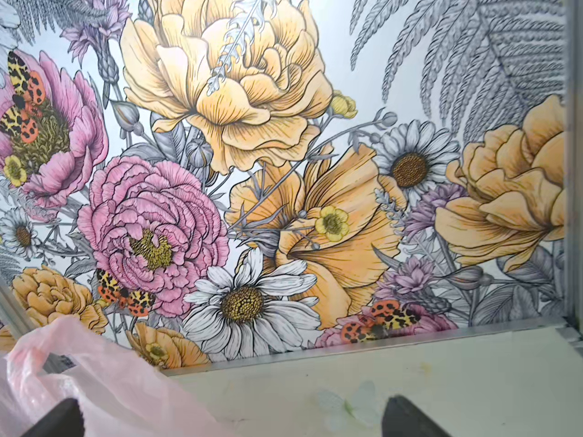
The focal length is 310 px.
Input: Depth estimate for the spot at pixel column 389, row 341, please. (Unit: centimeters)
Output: 65.2
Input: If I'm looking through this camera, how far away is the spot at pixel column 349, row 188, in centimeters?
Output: 56.2
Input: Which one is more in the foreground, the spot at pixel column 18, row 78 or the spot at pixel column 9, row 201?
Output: spot at pixel column 18, row 78
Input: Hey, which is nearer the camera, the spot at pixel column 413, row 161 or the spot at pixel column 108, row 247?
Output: spot at pixel column 413, row 161
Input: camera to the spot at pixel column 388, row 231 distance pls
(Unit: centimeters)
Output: 58.6
